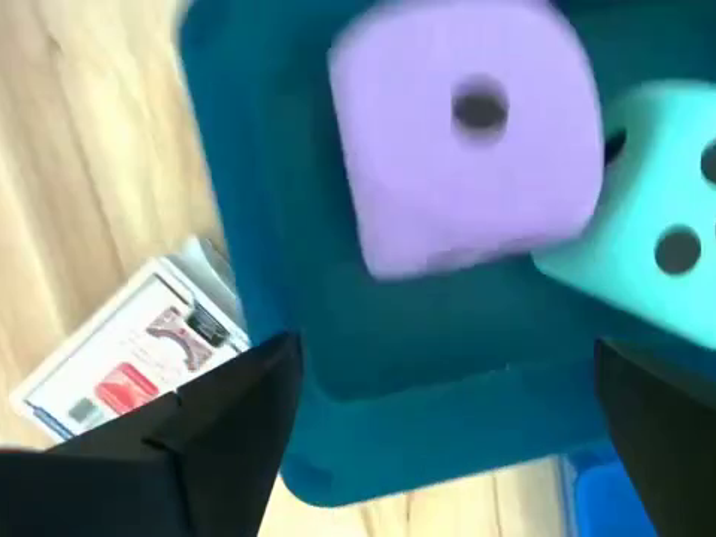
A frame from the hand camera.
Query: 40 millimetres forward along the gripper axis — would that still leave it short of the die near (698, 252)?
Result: Yep
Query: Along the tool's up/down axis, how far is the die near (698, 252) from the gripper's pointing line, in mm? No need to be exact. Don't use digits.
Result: Up: six millimetres
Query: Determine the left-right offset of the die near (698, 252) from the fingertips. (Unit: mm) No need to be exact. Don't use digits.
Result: Right: eighty-seven millimetres
